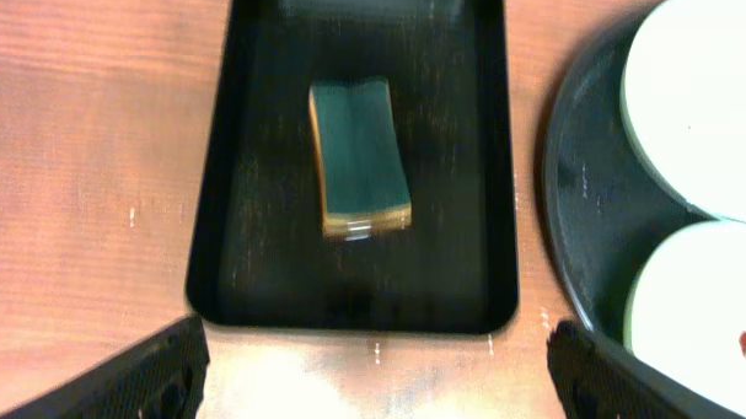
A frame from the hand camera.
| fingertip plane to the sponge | 17 cm |
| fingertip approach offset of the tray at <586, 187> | 19 cm |
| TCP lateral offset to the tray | right by 15 cm |
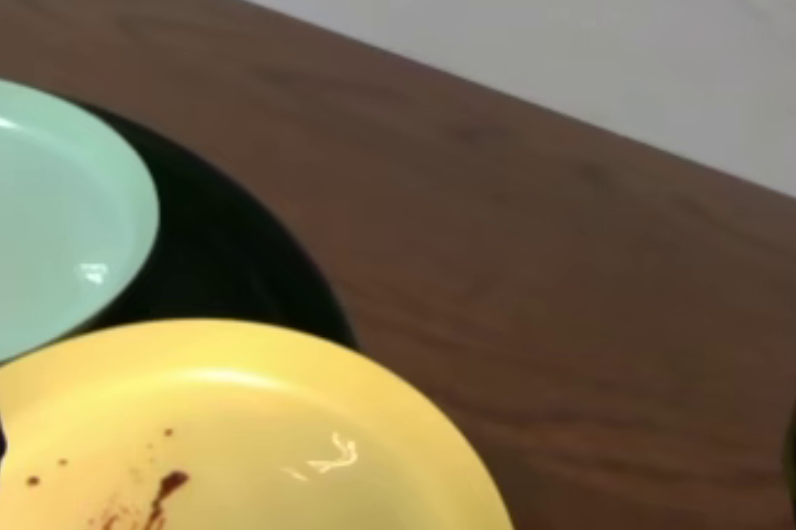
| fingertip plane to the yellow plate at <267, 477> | 11 cm |
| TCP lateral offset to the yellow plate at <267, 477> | left by 4 cm |
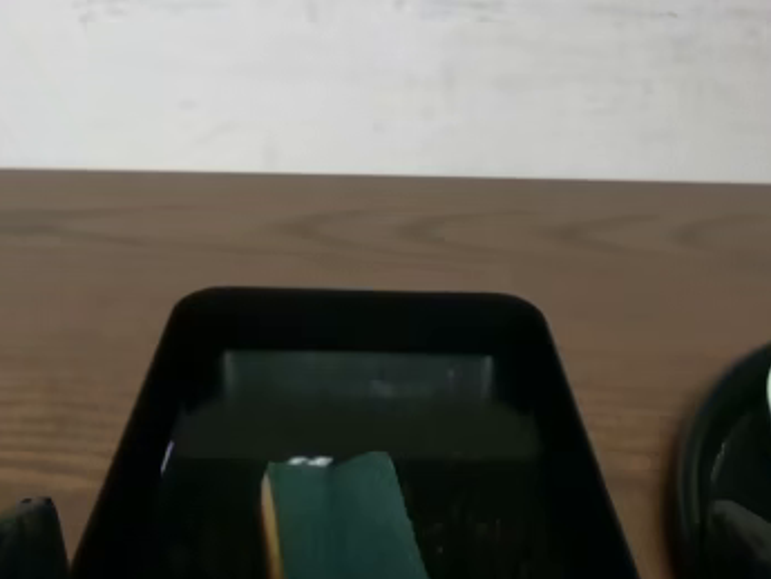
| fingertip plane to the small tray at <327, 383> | 25 cm |
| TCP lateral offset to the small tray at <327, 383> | left by 3 cm |
